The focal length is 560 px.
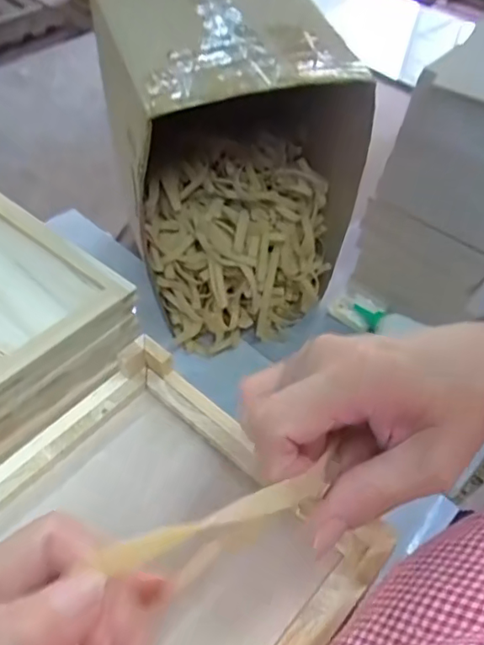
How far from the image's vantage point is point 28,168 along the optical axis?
3.969ft

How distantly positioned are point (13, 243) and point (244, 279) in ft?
1.000

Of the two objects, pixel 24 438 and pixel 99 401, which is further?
pixel 24 438

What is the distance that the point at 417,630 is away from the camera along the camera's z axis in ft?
0.691

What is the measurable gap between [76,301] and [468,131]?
484 millimetres

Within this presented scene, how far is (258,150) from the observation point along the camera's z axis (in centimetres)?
78.1

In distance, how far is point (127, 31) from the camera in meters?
0.605

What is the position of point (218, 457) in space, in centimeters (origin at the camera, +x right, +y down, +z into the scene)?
(-1.5, 8.6, 35.5)

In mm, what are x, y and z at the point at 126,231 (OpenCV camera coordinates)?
(-192, -150, 929)

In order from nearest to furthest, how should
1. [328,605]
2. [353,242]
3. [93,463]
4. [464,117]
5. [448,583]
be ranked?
1. [448,583]
2. [328,605]
3. [93,463]
4. [464,117]
5. [353,242]

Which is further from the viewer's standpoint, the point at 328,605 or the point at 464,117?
the point at 464,117

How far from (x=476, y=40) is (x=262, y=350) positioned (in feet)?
1.587

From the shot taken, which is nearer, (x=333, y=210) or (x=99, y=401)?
(x=99, y=401)

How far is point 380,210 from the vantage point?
0.827 metres

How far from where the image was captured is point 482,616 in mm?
200

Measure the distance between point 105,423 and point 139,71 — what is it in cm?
39.0

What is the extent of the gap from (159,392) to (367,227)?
586 mm

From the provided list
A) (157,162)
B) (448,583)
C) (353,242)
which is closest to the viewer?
(448,583)

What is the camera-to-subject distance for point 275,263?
31.79 inches

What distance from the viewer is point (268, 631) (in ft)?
0.983

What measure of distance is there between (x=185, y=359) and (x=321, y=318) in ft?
0.740

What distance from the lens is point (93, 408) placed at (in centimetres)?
36.2

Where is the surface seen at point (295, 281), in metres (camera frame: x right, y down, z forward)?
(0.075, -0.058, 0.807)
